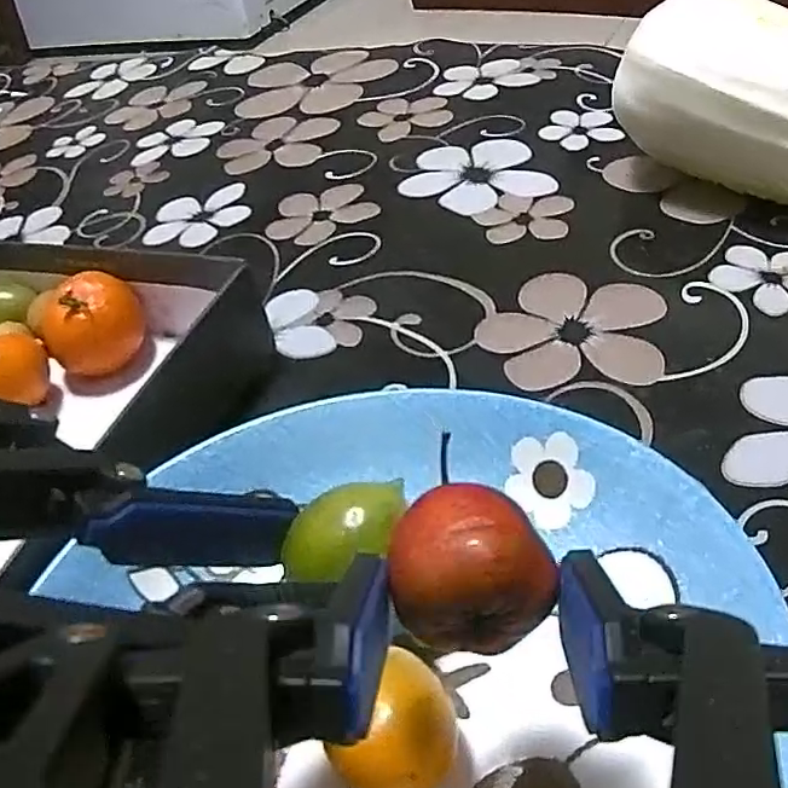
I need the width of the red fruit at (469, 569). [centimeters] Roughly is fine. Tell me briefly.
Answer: roughly 3cm
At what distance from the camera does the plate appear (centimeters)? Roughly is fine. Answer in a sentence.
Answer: The depth is 24cm.
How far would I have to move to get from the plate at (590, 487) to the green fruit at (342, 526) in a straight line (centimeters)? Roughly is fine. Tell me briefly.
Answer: Close to 7cm.
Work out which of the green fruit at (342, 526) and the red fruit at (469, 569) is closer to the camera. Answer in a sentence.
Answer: The red fruit is the nearer one.
